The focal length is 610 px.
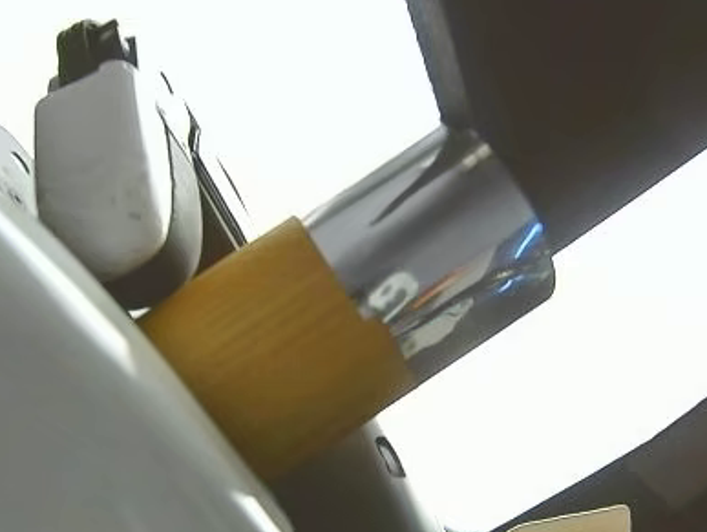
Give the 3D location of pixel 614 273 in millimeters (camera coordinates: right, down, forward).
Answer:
(185, 6, 439)

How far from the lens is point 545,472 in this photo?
58.6 cm

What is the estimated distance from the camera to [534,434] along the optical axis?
526 mm

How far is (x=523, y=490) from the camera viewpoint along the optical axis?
23.16 inches

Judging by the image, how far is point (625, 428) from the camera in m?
0.606

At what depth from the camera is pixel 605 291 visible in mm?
448

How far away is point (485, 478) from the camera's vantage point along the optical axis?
0.536 metres

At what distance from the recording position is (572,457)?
0.593 metres

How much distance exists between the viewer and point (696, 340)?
1.842 ft

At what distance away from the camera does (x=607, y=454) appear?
0.628 meters
